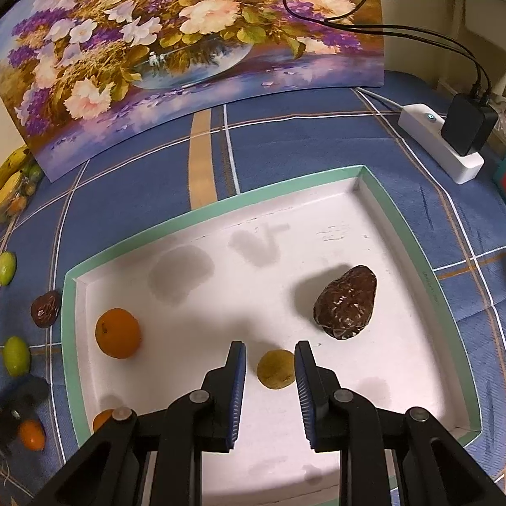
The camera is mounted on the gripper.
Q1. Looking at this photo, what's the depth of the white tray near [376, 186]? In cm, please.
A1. ~17.7 cm

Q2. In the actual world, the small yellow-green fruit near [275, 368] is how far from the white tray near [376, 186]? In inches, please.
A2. ~6.1 in

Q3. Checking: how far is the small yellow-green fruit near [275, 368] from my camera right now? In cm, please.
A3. ~14.4 cm

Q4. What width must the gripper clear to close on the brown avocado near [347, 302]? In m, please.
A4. ~0.035 m

